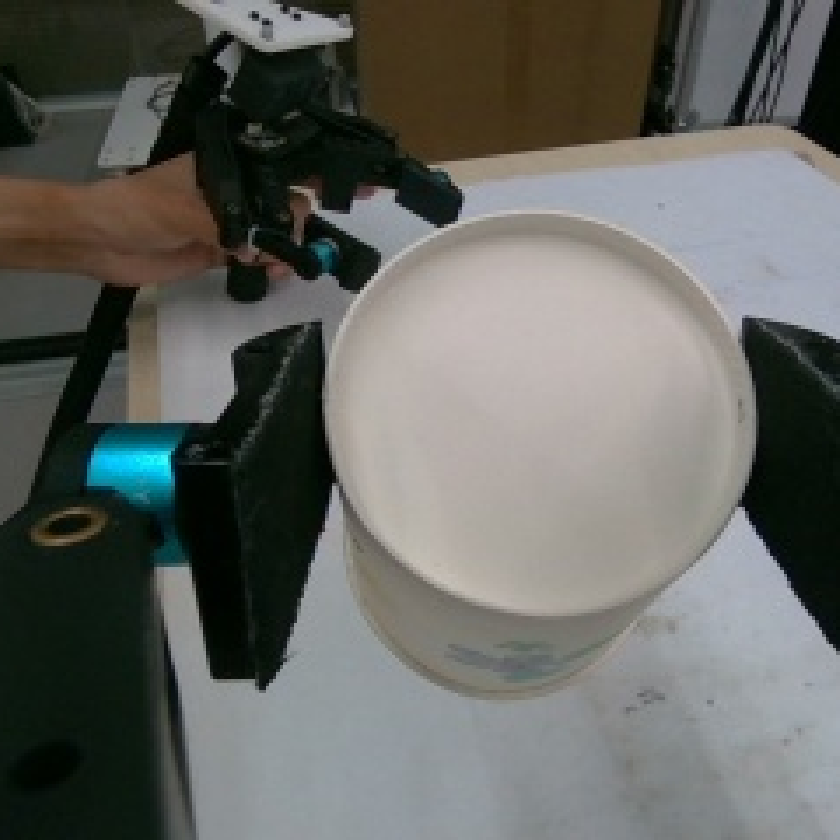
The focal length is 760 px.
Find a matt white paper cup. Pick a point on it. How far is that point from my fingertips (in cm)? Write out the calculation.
Where the fingertips would meet: at (531, 477), depth ≈ 11.2 cm
Matt white paper cup: at (540, 393), depth ≈ 10.1 cm
Forward = object depth - fingertip depth = 10.1 - 11.2 = -1.1 cm
Right of the fingertips ≈ 0.0 cm
Down from the fingertips ≈ -1.2 cm
Total distance = √(forward² + right² + down²) = √((-1.1)² + 0.0² + (-1.2)²) = 1.6 cm
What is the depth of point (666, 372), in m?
0.102
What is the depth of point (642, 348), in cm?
10.3
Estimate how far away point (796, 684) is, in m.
0.274
